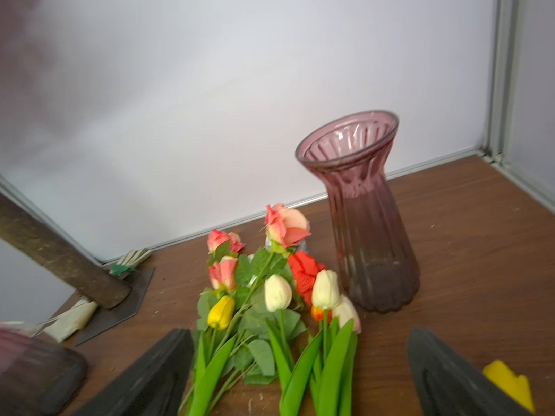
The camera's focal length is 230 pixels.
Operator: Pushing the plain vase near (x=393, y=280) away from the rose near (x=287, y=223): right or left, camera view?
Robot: right
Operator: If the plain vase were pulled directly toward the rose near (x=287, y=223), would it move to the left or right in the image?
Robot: left
